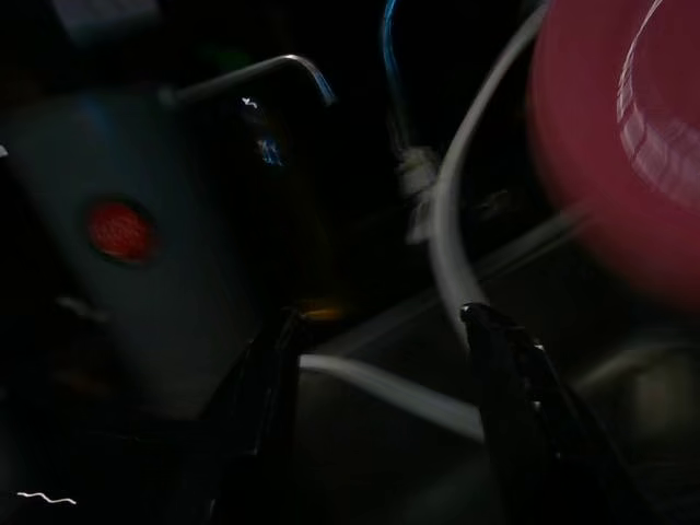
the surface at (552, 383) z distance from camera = 75 millimetres.
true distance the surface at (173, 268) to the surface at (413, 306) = 238 millimetres.
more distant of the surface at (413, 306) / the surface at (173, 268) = The surface at (413, 306).
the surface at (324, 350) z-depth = 434 millimetres.
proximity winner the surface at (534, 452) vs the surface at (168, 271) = The surface at (534, 452).
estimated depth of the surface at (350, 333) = 453 millimetres.
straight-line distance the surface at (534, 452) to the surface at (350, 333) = 386 millimetres.
